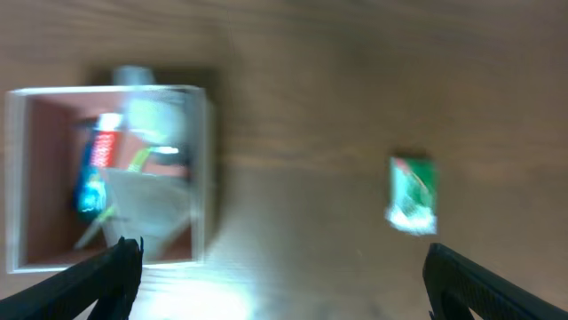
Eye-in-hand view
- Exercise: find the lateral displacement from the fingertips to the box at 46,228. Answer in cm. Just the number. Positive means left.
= 28.0
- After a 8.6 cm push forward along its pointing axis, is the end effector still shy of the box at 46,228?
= yes
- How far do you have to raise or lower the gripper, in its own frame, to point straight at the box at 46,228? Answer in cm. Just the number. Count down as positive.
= 14.4
